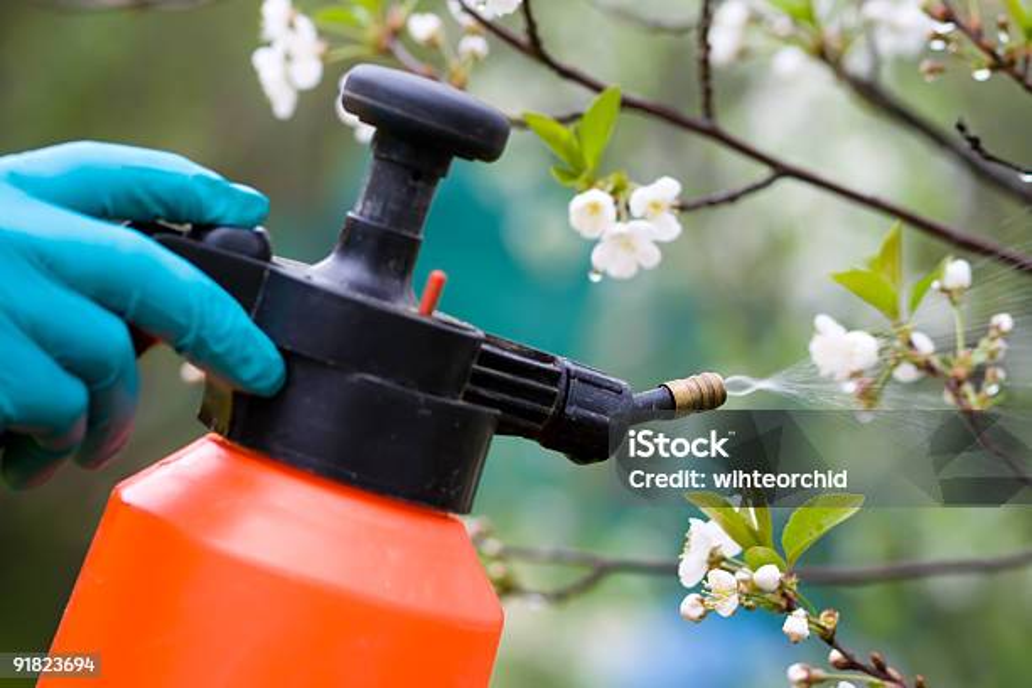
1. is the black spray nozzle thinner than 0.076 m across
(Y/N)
Y
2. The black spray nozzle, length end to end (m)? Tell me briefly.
Best guess, 0.084 m.
